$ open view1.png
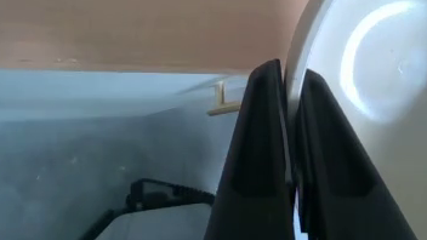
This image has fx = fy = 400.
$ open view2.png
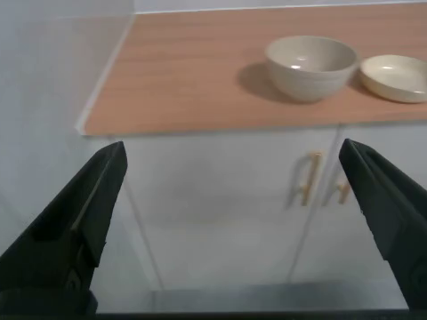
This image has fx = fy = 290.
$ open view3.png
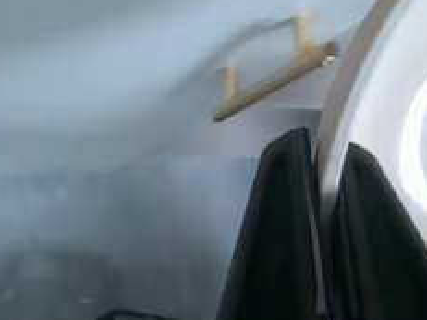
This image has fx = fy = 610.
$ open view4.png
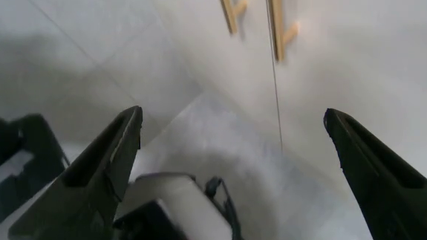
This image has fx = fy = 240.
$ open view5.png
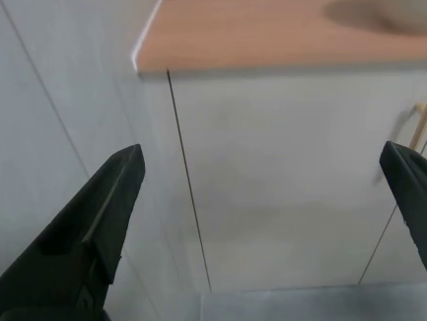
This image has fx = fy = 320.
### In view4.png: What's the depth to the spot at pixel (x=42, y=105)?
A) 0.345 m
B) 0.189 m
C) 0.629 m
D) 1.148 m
C

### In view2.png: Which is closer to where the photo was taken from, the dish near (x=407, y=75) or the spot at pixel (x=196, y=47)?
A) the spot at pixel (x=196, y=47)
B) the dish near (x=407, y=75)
B

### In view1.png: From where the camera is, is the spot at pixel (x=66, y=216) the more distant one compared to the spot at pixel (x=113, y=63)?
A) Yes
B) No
A

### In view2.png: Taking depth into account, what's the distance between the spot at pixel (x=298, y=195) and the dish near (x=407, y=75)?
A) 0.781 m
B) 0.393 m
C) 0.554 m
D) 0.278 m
D

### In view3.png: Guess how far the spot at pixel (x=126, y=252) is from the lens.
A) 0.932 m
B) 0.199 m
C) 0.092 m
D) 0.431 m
A

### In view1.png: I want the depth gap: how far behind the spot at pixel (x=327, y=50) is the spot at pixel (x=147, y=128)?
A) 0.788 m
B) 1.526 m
A

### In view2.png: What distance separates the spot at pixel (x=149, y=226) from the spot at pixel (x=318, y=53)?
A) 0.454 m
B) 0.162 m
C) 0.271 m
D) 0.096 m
A

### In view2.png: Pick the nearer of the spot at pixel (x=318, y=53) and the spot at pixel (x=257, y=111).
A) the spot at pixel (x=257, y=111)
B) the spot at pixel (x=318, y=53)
A

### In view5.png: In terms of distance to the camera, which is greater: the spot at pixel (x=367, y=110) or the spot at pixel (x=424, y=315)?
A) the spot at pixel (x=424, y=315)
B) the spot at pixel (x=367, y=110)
A

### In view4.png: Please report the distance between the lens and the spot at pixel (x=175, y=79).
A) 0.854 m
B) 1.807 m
A

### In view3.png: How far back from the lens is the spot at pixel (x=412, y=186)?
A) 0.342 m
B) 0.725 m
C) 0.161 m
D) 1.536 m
C

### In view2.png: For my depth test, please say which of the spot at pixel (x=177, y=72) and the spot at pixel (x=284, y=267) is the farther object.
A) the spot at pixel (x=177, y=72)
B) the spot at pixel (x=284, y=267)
B

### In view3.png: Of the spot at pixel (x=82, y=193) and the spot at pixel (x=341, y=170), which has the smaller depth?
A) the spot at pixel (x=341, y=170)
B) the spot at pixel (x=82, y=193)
A

